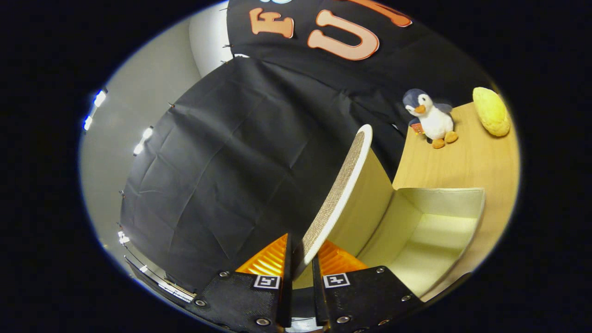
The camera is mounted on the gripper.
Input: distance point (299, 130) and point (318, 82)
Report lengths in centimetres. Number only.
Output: 45.0
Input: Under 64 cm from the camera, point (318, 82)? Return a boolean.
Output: false
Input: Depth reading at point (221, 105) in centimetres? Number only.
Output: 82.1
